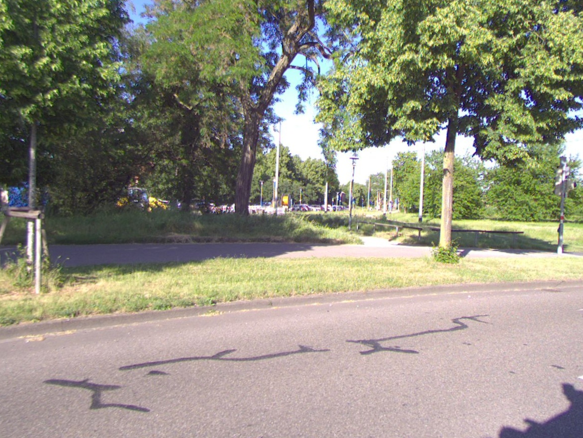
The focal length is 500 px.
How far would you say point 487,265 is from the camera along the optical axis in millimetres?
12714

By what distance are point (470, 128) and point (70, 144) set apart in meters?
18.5

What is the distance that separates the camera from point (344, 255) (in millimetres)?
14152

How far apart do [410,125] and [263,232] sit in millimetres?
7973

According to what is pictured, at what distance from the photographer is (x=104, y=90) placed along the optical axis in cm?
824

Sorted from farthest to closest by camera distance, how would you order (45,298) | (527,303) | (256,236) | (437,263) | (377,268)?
(256,236) > (437,263) > (377,268) > (527,303) > (45,298)

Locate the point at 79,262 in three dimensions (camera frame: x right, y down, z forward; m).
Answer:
(-4.56, 0.90, 10.73)

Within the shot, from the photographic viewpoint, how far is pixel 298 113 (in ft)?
67.5

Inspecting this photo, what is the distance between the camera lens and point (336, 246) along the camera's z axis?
16.9m

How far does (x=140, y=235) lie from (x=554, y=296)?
37.9ft

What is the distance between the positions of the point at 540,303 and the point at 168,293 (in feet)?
20.2

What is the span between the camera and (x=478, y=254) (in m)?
17.4

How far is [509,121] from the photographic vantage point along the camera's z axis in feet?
41.9

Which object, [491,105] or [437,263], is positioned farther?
[491,105]

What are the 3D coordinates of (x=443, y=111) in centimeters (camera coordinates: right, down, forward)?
(366, -248, 1201)

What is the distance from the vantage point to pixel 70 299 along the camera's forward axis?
22.4ft

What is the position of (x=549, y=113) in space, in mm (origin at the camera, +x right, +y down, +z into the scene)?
(6232, -2453, 12079)

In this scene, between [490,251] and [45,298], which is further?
[490,251]

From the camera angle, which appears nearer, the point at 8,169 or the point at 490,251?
the point at 8,169

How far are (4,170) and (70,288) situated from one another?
27.4ft

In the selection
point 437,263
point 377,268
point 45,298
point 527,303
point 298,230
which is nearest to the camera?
point 45,298

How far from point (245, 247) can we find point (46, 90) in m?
8.66

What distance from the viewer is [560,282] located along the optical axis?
11.2 m
